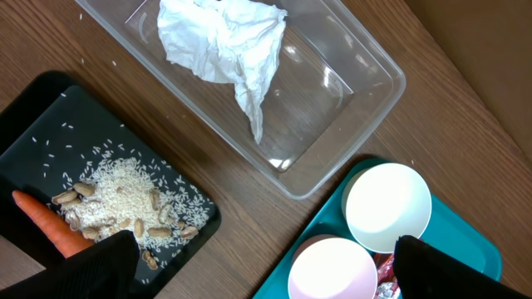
<question>Looking at the image, how far left or right of the fingertips is the carrot seen at (69, 241), in metres?</question>
<answer>left: 0.242 m</answer>
<question>So is the black tray seen at (54, 103) left of the fingers, or right of them?</question>
<answer>left</answer>
<question>What's the distance from my viewpoint to the black tray seen at (54, 103), in metres?</question>
<answer>approx. 0.335 m</answer>
